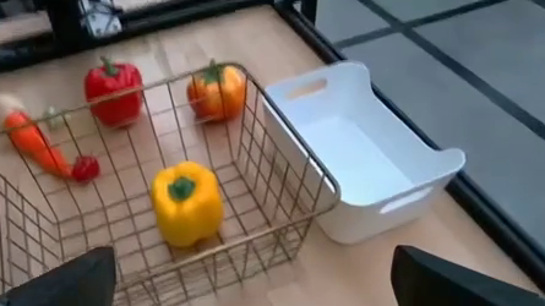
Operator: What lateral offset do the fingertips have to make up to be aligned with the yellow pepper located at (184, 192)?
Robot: Around 4.2 centimetres left.
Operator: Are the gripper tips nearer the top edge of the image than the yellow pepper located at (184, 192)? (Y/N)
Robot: N.
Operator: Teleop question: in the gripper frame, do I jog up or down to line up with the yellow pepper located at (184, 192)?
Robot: Go down.
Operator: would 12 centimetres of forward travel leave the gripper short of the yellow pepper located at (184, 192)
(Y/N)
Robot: Y
